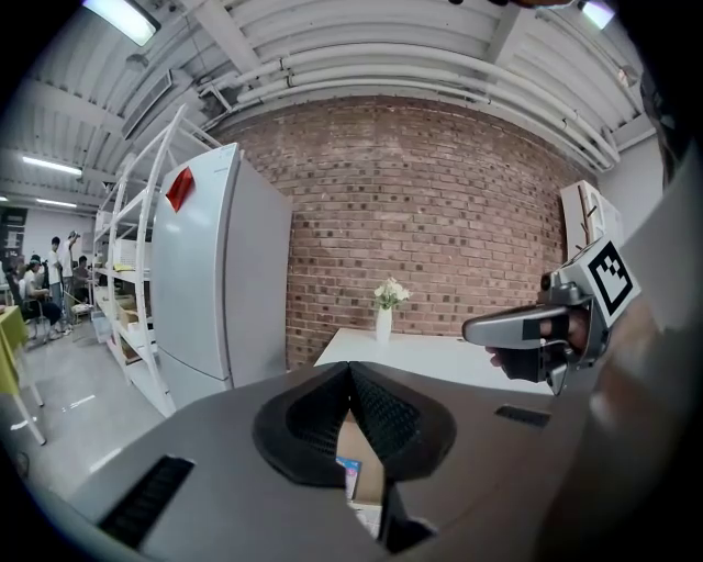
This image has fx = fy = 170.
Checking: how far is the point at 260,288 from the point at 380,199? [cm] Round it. 84 centimetres
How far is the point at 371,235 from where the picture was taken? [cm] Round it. 97 centimetres
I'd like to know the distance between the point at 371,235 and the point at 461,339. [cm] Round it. 84 centimetres
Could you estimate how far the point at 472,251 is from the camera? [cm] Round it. 89 centimetres
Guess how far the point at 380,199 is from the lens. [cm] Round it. 95 centimetres
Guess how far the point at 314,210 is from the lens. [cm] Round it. 101 centimetres
